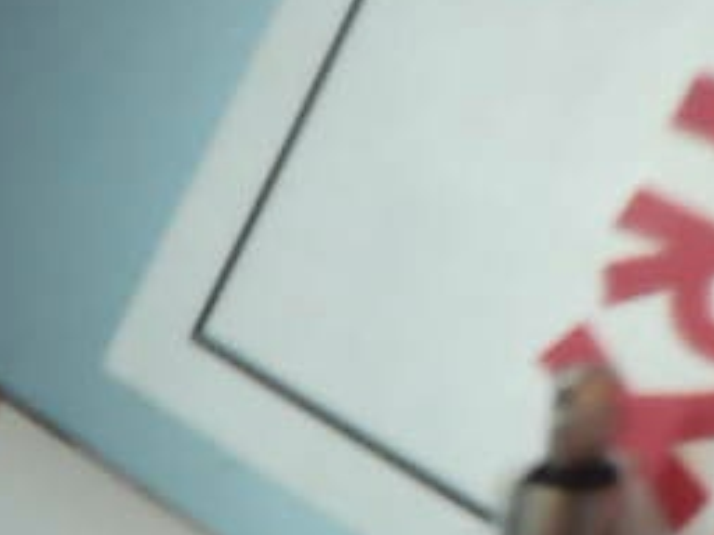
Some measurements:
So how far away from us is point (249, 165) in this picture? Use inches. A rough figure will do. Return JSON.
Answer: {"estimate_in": 5}
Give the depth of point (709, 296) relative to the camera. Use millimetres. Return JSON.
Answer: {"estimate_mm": 92}
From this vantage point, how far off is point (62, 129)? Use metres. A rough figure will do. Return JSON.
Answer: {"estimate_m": 0.14}
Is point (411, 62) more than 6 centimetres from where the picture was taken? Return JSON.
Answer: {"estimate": true}
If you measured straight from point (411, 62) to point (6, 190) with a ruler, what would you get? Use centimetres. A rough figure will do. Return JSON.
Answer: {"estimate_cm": 5}
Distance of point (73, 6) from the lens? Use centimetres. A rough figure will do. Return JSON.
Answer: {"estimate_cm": 14}
